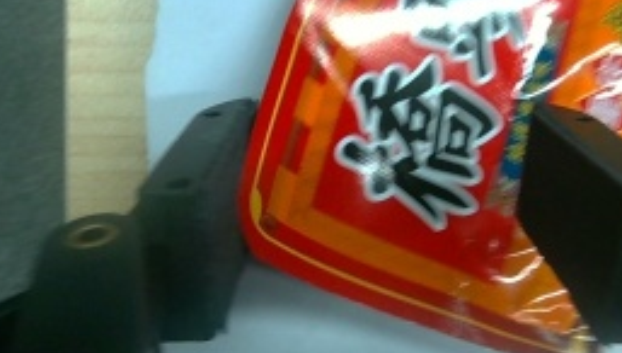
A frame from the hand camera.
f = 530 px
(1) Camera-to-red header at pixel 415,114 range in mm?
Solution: 112 mm
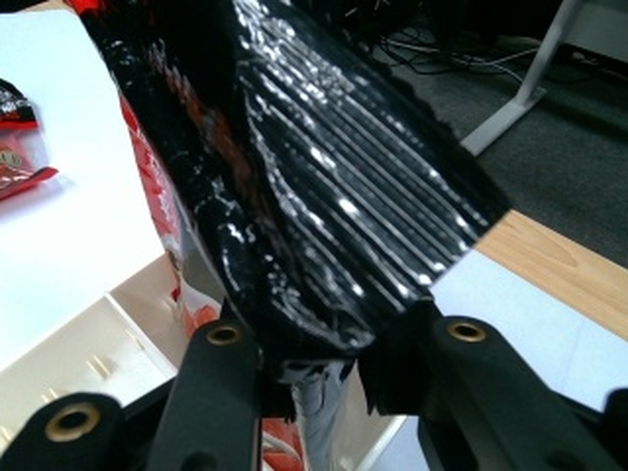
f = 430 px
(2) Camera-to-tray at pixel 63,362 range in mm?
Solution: 200 mm
